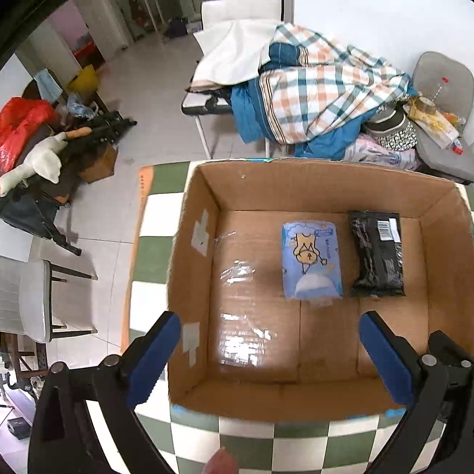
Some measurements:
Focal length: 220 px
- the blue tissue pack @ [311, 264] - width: 71 millimeters
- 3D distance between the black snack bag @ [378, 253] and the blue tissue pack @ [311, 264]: 96 millimeters
